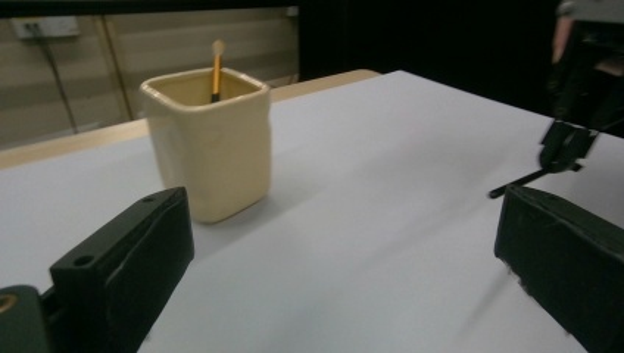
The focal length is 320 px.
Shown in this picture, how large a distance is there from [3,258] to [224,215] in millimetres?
165

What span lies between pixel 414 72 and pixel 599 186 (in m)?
1.018

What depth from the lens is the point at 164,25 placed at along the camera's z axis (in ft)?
4.442

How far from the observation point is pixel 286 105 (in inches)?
20.27

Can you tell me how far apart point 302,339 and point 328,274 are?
0.055 metres

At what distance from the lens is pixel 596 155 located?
1.411ft

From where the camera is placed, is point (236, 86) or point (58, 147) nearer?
point (236, 86)

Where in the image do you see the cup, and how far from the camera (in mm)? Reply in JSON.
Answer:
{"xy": [209, 147], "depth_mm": 235}

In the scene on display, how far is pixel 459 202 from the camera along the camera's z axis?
332 mm

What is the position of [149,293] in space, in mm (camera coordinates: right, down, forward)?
(-35, 25, 69)

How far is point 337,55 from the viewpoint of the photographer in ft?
5.078

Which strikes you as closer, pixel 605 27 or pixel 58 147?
pixel 605 27

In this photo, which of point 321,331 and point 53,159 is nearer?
point 321,331

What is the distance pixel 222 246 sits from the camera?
0.264 meters

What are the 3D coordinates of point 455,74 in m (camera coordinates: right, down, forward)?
(0.513, -0.367, 1.142)

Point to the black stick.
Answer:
[518,181]

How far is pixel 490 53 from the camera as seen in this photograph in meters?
1.017

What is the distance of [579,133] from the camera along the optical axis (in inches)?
9.60

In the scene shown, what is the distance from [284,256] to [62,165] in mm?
273
